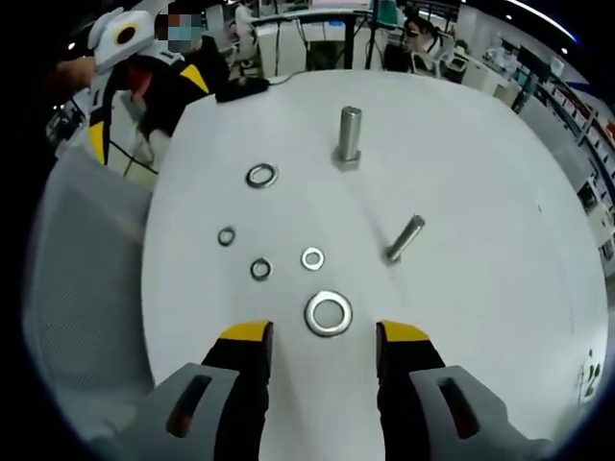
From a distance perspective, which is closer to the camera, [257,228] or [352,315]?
[352,315]

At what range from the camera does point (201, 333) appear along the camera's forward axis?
13.7 cm

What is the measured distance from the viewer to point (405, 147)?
22.9 centimetres

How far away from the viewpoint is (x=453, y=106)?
313mm

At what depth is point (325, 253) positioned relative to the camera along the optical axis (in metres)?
0.168

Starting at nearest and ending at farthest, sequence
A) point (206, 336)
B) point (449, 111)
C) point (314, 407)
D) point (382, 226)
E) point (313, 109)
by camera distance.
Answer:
1. point (314, 407)
2. point (206, 336)
3. point (382, 226)
4. point (313, 109)
5. point (449, 111)

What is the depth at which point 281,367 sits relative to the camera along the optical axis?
0.127 meters

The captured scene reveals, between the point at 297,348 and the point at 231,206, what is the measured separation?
5.69 inches

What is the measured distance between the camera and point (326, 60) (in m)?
1.474

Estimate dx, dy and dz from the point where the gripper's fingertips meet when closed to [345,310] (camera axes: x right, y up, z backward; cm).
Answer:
(1.9, 0.5, -2.0)

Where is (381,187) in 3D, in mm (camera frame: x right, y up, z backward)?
(69, 48, -198)

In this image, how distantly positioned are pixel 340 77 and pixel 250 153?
30.4 cm

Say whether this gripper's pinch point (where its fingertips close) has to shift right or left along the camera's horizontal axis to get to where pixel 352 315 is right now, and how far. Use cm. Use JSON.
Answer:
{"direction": "right", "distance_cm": 2.4}

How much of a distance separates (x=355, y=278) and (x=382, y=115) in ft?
0.838

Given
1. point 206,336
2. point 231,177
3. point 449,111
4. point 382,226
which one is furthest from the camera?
point 449,111

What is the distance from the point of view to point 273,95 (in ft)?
1.004

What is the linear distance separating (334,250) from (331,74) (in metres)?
0.419

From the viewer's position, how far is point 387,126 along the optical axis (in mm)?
251

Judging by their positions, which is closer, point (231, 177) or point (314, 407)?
point (314, 407)

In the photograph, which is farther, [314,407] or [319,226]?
[319,226]

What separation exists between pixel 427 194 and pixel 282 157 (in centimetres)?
16.6

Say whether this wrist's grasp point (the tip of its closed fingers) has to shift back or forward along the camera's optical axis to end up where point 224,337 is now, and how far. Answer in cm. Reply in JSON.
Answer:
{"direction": "back", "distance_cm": 4.2}

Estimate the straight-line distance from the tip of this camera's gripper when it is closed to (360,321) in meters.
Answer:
0.035

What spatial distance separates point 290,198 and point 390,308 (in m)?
0.134

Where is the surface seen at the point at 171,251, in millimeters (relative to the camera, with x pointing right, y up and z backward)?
(-146, -17, -172)

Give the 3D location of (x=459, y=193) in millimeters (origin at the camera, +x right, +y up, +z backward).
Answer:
(173, 50, -195)

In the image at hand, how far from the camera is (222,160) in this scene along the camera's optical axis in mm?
226
